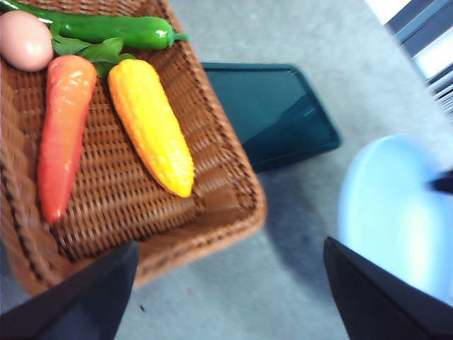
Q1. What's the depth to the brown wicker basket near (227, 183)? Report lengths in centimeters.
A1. ~31.0 centimeters

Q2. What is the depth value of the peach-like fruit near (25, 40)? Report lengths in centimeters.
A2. ~26.3 centimeters

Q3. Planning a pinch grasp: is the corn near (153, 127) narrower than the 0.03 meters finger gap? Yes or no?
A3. No

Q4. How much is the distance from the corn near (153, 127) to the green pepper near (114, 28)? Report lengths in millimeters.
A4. ~115 millimeters

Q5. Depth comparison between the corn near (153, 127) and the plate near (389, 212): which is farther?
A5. The plate

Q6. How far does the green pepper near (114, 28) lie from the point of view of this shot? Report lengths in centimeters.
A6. ~31.5 centimeters

